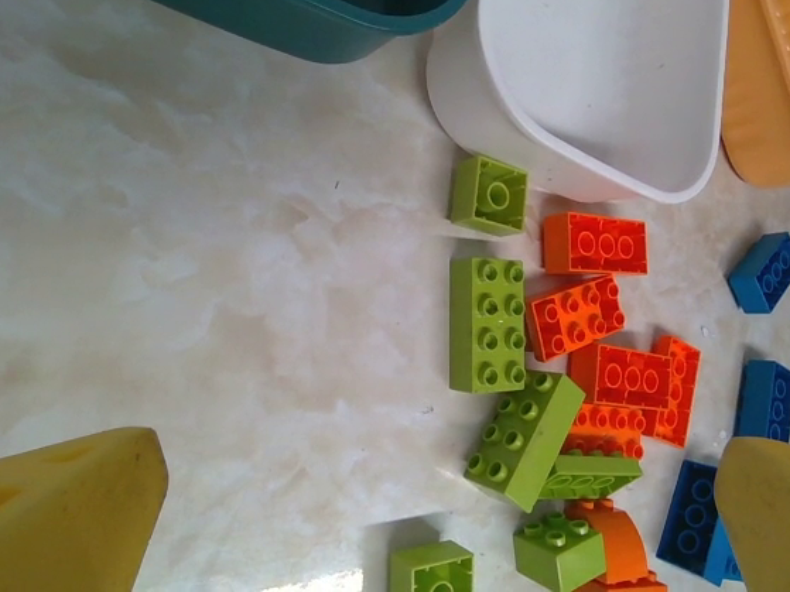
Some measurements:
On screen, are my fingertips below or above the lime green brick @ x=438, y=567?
above
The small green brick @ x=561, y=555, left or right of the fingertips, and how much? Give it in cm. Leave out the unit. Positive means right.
5.7
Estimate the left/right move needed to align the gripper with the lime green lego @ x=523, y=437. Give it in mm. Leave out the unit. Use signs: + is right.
38
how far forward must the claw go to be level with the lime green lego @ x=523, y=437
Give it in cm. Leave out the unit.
12.6
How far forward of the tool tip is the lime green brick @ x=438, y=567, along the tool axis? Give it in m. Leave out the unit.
0.086
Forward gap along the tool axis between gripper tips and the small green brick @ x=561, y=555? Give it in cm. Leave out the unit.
10.2
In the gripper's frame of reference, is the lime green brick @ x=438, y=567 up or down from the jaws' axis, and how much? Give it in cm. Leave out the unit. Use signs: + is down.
15.3
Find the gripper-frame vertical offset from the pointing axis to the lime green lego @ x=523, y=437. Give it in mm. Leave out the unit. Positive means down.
116
